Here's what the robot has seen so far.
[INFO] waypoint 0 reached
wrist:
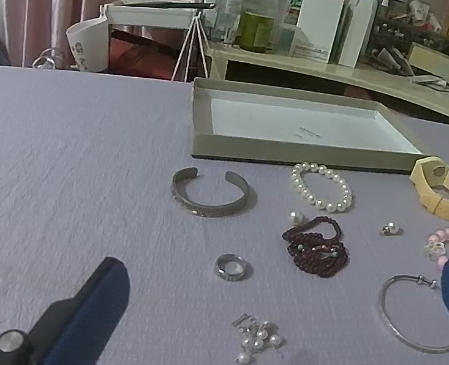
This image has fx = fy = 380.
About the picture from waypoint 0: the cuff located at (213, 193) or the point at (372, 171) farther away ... The point at (372, 171).
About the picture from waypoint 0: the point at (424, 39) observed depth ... 110 cm.
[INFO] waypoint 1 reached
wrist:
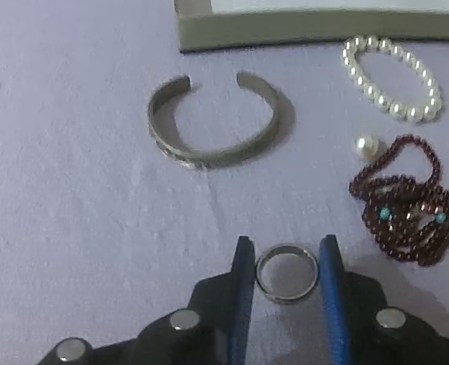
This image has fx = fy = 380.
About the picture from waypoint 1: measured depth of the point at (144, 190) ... 17 cm.
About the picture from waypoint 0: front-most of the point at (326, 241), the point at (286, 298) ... The point at (286, 298).
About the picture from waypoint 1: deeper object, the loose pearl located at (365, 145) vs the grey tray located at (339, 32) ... The grey tray.
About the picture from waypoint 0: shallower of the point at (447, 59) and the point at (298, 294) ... The point at (298, 294).
